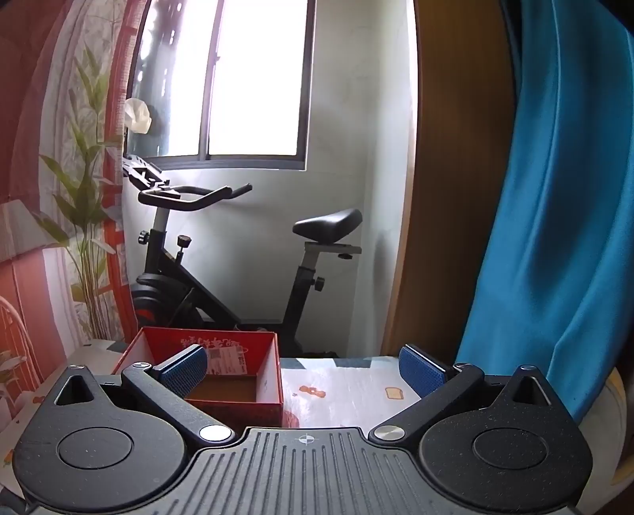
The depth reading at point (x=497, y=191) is 63.5 cm.
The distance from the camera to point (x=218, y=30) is 107.2 cm.
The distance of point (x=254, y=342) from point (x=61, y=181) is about 64.1 cm.
